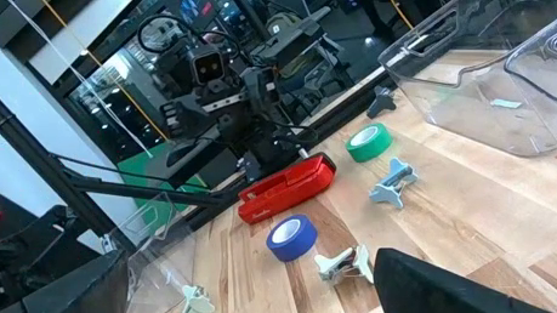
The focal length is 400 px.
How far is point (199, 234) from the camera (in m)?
0.780
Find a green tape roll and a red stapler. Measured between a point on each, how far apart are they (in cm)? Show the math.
Green tape roll: at (368, 143), depth ≈ 55.1 cm
Red stapler: at (293, 185), depth ≈ 59.2 cm
Difference across the image ≈ 11.3 cm
Depth difference = 59.2 - 55.1 = 4.1 cm
Distance = sqrt(difference across the image^2 + depth difference^2) = sqrt(11.3^2 + 4.1^2) = 12.0 cm
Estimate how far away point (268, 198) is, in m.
0.614
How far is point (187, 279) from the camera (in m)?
0.641
